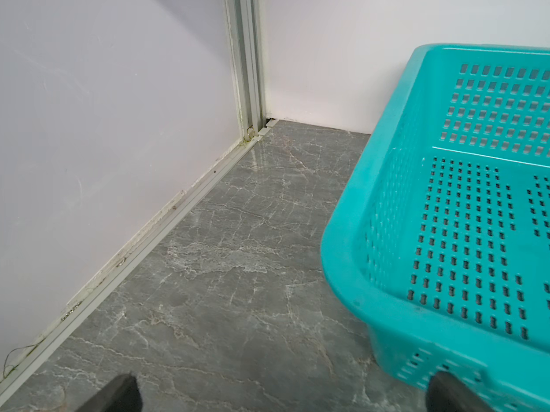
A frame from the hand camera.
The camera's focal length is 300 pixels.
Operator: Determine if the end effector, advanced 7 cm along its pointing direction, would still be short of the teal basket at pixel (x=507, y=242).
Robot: Yes.
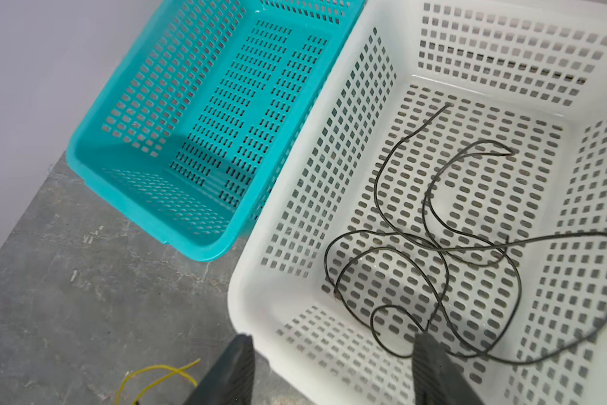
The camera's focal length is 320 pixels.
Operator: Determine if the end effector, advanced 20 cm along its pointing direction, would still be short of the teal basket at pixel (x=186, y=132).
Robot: Yes.
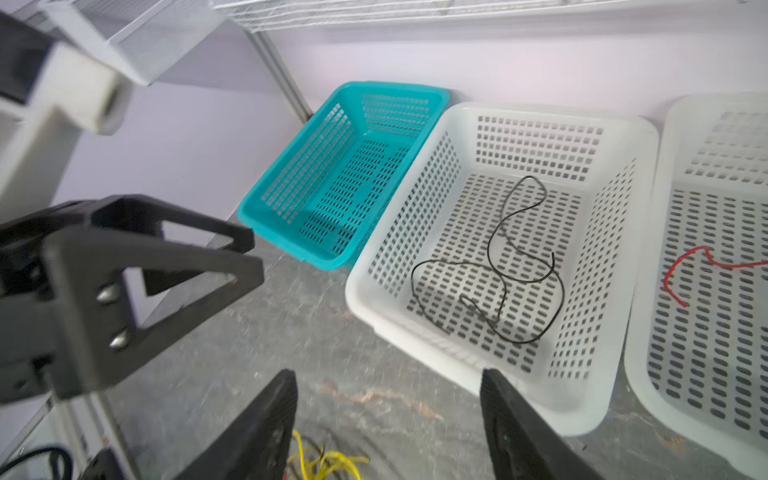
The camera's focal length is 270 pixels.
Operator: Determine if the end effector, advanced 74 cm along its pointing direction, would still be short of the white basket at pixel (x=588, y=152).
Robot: No.
